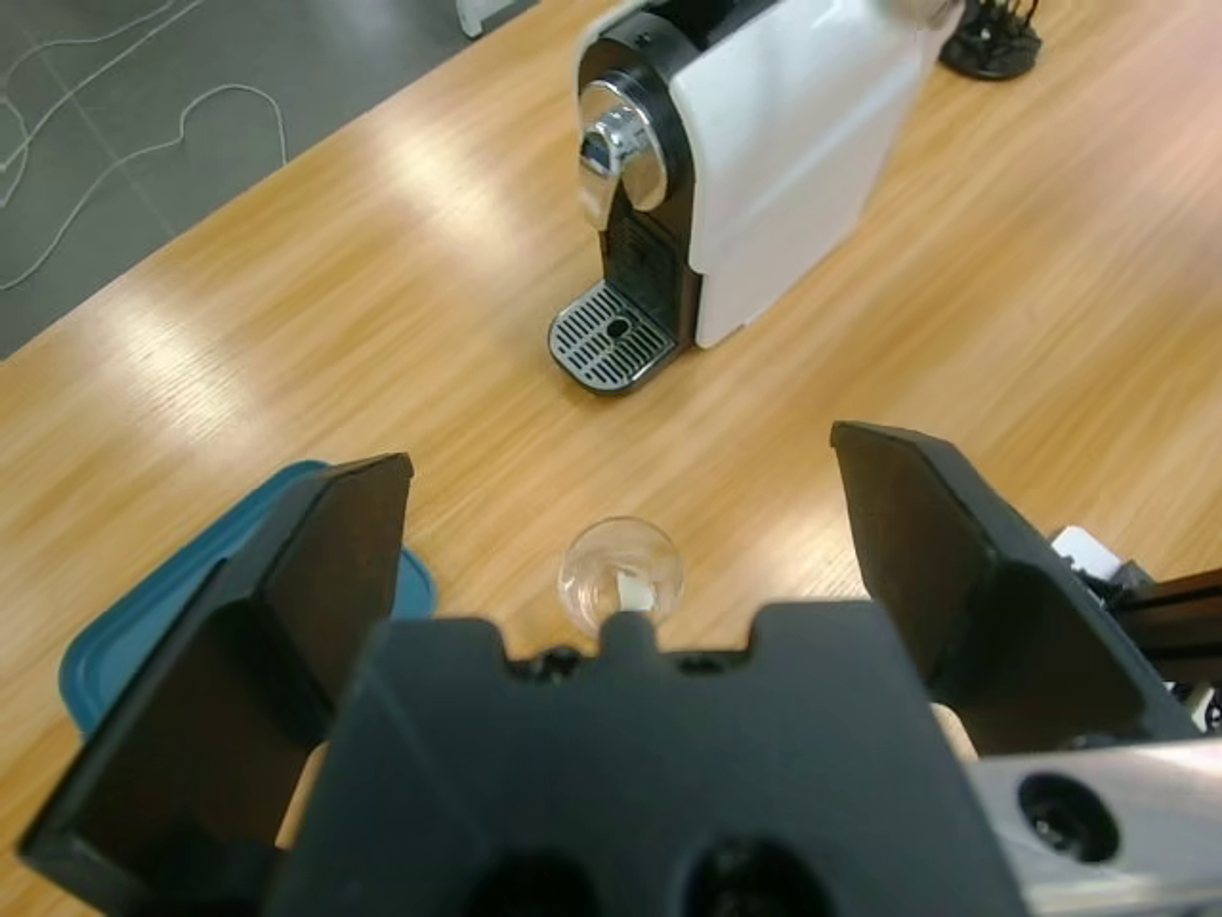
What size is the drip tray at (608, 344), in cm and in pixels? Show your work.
Actual size ≈ 7.4 cm
Opposite edges: (575, 375), (641, 309)
Apparent size = √((641 - 575)² + (375 - 309)²) = 93 px
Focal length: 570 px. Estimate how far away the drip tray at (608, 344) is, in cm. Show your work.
Distance from the camera = focal length × actual size / apparent size = 570 × 7.4 / 93 = 45.4 cm
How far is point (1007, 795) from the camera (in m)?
0.045
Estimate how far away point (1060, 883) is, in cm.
4.0
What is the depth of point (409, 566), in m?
0.405
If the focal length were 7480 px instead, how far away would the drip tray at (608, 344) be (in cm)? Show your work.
Distance from the camera = focal length × actual size / apparent size = 7480 × 7.4 / 93 = 595.2 cm
